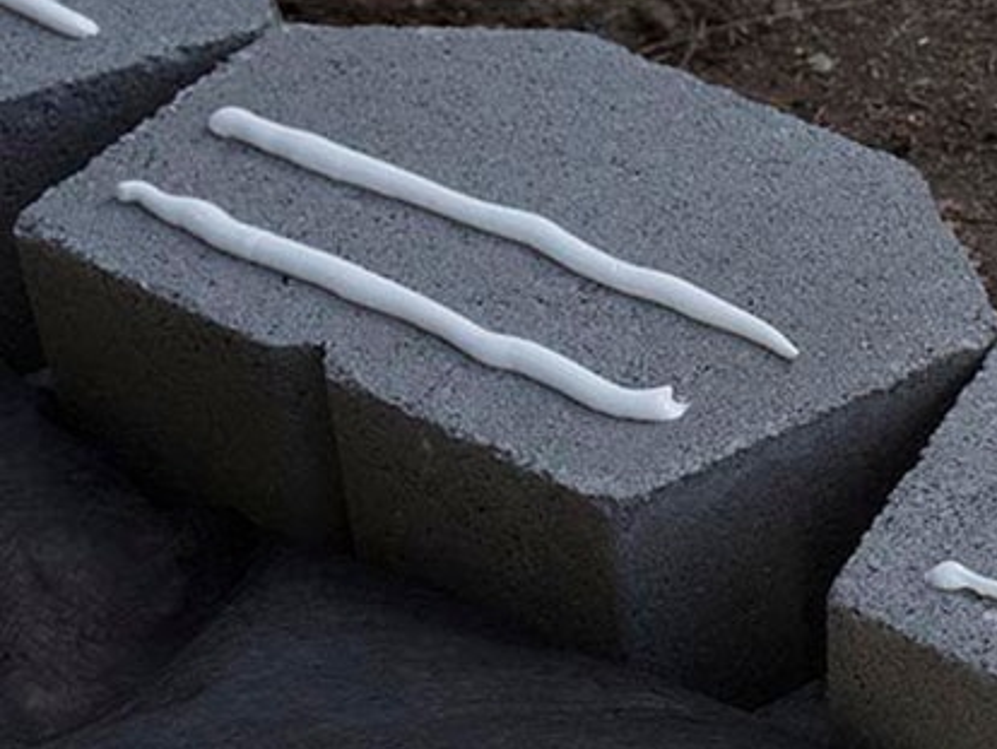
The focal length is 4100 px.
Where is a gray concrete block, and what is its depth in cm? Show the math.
Pixel: (504, 441)
Edges: (20, 232), (937, 413)
Apparent size = sqrt((937 - 20)^2 + (413 - 232)^2) = 935 px
Physical size ≈ 28.1 cm
Depth = focal length * physical size / apparent size = 4100 * 28.1 / 935 = 123.2 cm
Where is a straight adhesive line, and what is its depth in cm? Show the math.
Pixel: (494, 222)
Edges: (215, 116), (793, 343)
Apparent size = sqrt((793 - 215)^2 + (343 - 116)^2) = 621 px
Physical size ≈ 18.8 cm
Depth = focal length * physical size / apparent size = 4100 * 18.8 / 621 = 124.1 cm
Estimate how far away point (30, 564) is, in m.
1.224
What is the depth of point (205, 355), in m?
1.233
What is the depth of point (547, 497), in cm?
117.0
